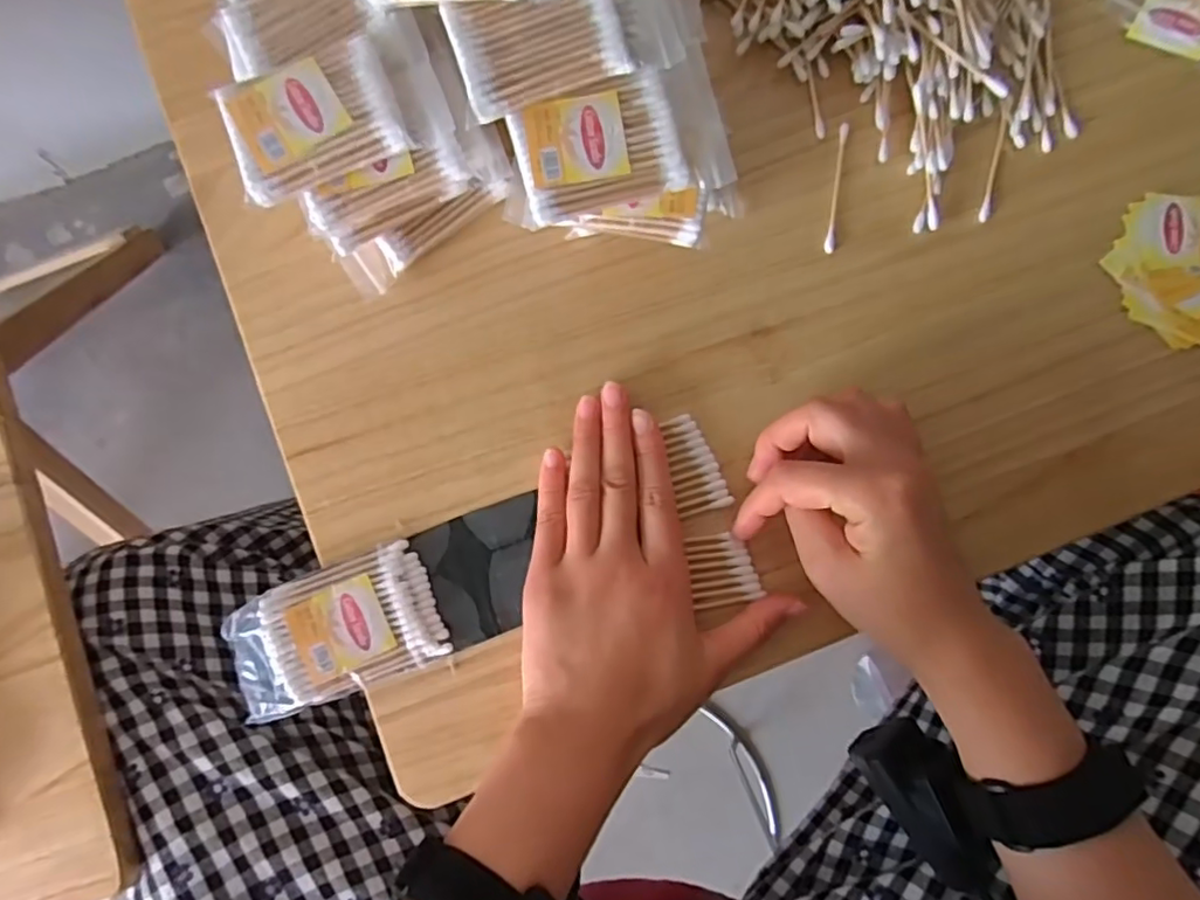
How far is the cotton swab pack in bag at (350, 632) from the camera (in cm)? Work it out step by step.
Opposite edges: (235, 670), (433, 595)
Actual span ≈ 10.4 cm
Apparent span = √((433 - 235)² + (670 - 595)²) = 212 px
Focal length ≈ 670 px
Depth = focal length × actual span / apparent span = 670 × 10.4 / 212 = 32.9 cm
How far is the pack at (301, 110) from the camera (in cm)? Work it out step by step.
Opposite edges: (234, 154), (393, 91)
Actual span ≈ 7.4 cm
Apparent span = √((393 - 234)² + (154 - 91)²) = 171 px
Depth = focal length × actual span / apparent span = 670 × 7.4 / 171 = 29.0 cm
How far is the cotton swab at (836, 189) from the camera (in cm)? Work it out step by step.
Opposite edges: (847, 122), (828, 254)
Actual span ≈ 7.0 cm
Apparent span = √((847 - 828)² + (254 - 122)²) = 133 px
Depth = focal length × actual span / apparent span = 670 × 7.0 / 133 = 35.3 cm
